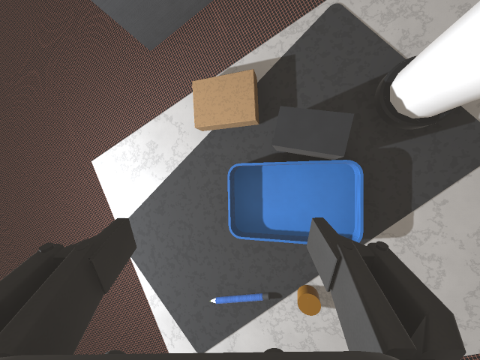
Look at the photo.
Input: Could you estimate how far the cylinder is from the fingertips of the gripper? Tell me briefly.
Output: 25.5cm from the fingertips.
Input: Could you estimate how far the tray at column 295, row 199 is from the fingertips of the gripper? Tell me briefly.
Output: 21.6cm from the fingertips.
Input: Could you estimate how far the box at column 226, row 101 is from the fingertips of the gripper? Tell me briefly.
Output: 24.4cm from the fingertips.
